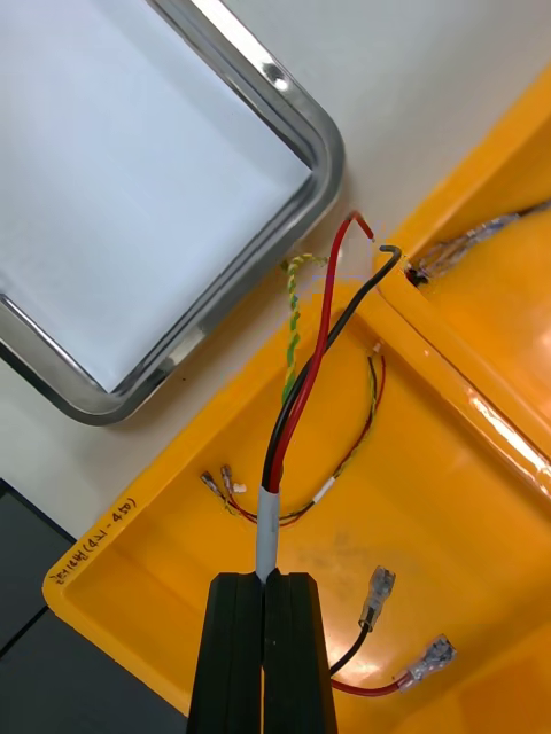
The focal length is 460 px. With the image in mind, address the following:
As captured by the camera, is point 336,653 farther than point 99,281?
Yes

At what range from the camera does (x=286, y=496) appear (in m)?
0.347

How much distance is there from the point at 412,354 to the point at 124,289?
0.654ft

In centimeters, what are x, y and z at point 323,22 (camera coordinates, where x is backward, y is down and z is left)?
(-27.2, -21.0, -3.5)

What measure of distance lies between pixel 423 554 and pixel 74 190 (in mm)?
370

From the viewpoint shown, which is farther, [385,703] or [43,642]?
[43,642]

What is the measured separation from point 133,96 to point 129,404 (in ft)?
0.661

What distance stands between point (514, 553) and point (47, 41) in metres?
0.485

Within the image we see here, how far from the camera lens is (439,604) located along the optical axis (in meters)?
0.361

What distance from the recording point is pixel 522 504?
1.098ft

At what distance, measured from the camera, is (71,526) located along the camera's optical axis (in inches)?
14.83

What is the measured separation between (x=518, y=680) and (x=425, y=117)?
414 mm

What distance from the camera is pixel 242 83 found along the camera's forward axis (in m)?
0.282

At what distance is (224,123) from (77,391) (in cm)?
20.9

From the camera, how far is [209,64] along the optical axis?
281mm

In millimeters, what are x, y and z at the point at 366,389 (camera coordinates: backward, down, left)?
(-323, 16, -72)

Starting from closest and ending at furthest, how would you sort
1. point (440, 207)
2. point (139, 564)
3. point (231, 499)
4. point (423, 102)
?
1. point (440, 207)
2. point (423, 102)
3. point (231, 499)
4. point (139, 564)

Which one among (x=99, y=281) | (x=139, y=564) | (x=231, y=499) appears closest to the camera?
(x=99, y=281)

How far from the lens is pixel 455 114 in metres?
0.279

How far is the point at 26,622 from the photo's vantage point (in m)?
0.444

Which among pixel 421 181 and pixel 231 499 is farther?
pixel 231 499

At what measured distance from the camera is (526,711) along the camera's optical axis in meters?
0.327

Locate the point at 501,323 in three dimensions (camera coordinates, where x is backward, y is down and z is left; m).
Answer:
(-0.304, -0.029, -0.159)
